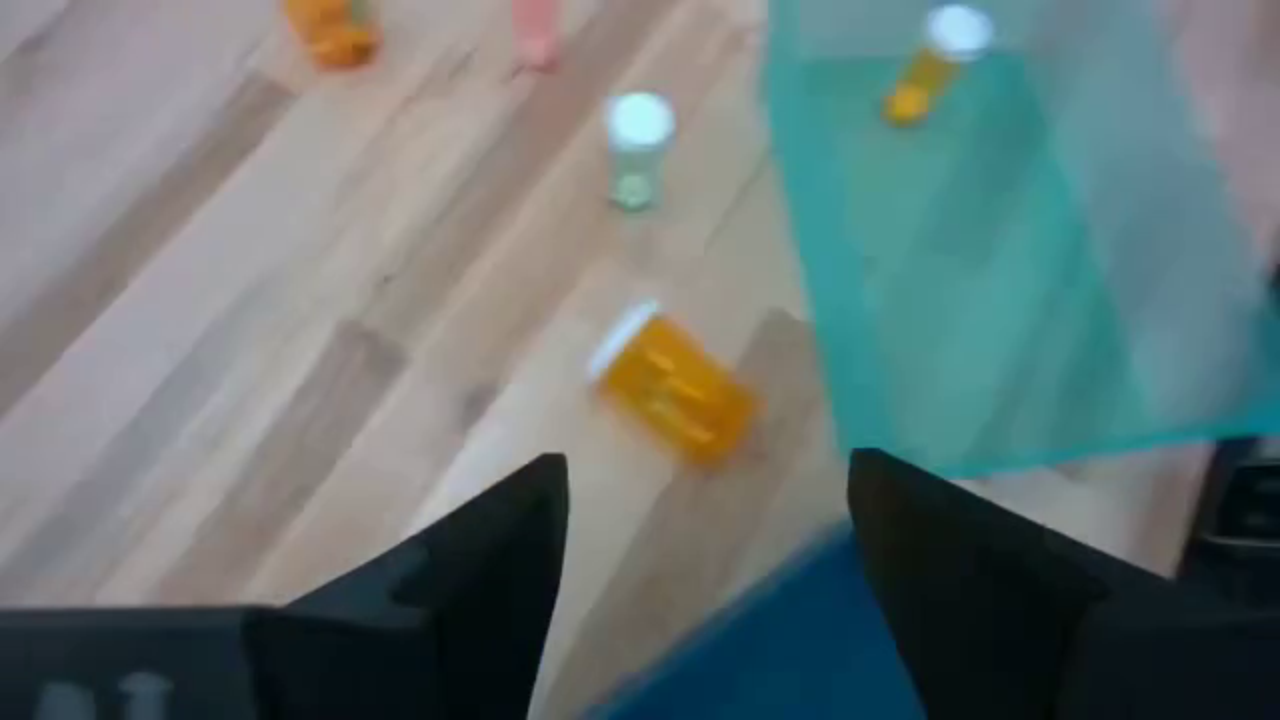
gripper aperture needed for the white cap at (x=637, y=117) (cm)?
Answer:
Approximately 2.9 cm
